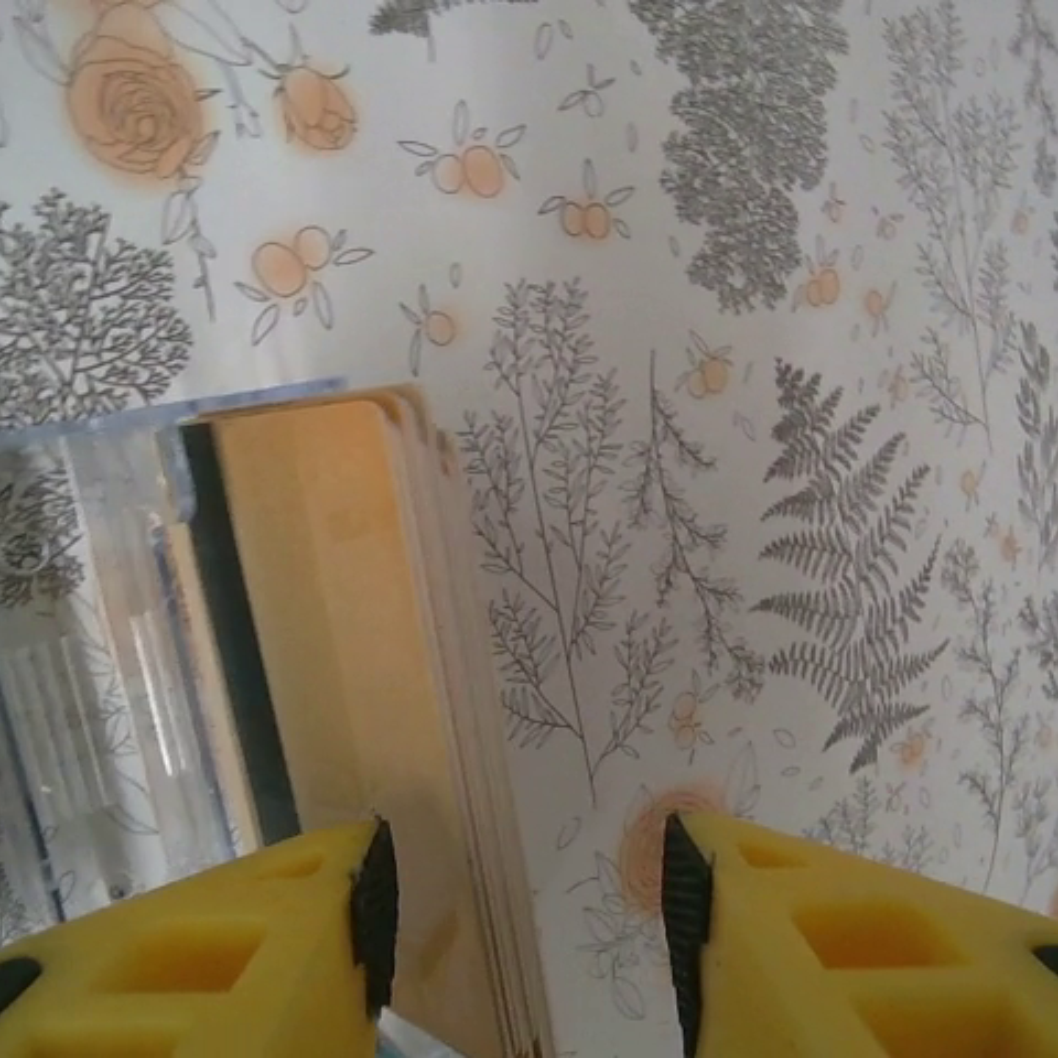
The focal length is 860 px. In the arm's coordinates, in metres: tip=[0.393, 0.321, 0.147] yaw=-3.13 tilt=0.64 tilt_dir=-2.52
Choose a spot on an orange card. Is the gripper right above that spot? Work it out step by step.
Orange card: at (340, 640)
Where the gripper would land: (492, 827)
Offset right in the picture ≈ -0.012 m
Offset up in the picture ≈ 0.021 m
Picture right, in the arm's axes = (cos(yaw), sin(yaw)) = (cos(-3.13), sin(-3.13)) = (-1.000, -0.012)
Picture up, in the arm's axes = (-sin(yaw), cos(yaw)) = (0.012, -1.000)
Move = offset right * picture right + offset up * picture up = -0.012 * (-1.000, -0.012) + 0.021 * (0.012, -1.000) = (0.012, -0.021) m
New position = tip + move = (0.393, 0.321) + (0.012, -0.021) = (0.405, 0.300) m
Length of the move = sqrt(0.012^2 + (-0.021)^2) = 0.024 m
Lined up (within 0.02 m)? 0.024 >= 0.02, so no
